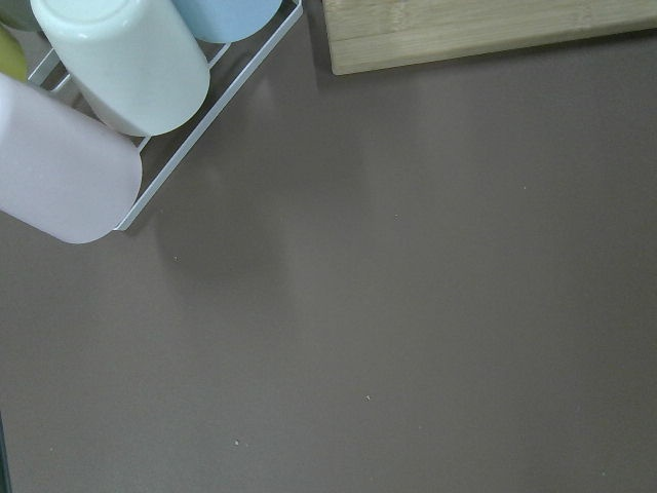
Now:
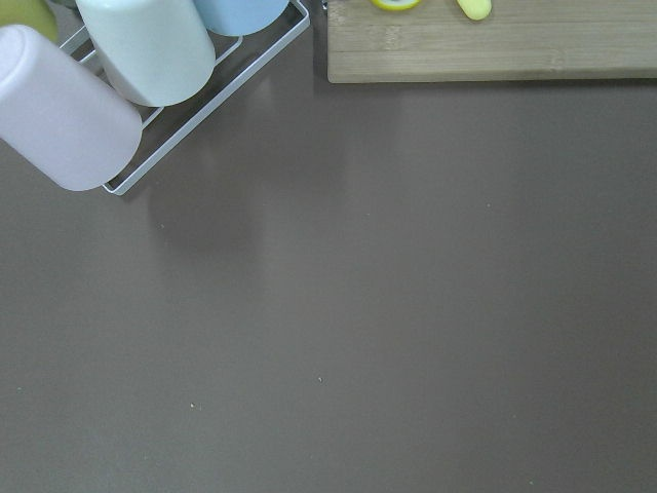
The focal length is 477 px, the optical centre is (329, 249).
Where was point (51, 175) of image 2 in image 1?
[49, 232]
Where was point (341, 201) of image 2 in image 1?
[364, 205]
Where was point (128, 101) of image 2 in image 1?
[120, 133]
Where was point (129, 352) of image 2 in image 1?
[161, 396]
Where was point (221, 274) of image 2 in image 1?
[246, 301]
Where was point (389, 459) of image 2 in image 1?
[452, 470]
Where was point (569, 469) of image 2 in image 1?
[641, 456]
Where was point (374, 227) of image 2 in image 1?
[404, 228]
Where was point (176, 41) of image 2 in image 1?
[165, 62]
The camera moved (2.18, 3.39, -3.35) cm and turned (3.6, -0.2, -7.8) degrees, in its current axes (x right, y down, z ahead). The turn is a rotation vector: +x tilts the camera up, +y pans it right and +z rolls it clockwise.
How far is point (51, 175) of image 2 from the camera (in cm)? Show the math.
Match in image 1: (49, 232)
Lens distortion: small
Corrected for the turn = (49, 232) rotated by (-3.6, 0.2, 7.8) degrees = (55, 224)
Disparity in y = 224 - 175 = 49 px
Pixels from centre = 224 - 249 = -25 px
Depth = (focal length · move down - pixels from centre · move ahead) / disparity = (477 · 3.39 - (-25) · (-3.35)) / 49 = (1617.03 - 83.75) / 49 = 1533.28 / 49 = 31.3 cm
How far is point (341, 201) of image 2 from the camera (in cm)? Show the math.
Match in image 1: (364, 205)
Lens distortion: small
Corrected for the turn = (364, 205) rotated by (-3.6, 0.2, 7.8) degrees = (369, 240)
Disparity in y = 240 - 201 = 39 px
Pixels from centre = 240 - 249 = -9 px
Depth = (focal length · move down - pixels from centre · move ahead) / disparity = (477 · 3.39 - (-9) · (-3.35)) / 39 = (1617.03 - 30.15) / 39 = 1586.88 / 39 = 40.7 cm
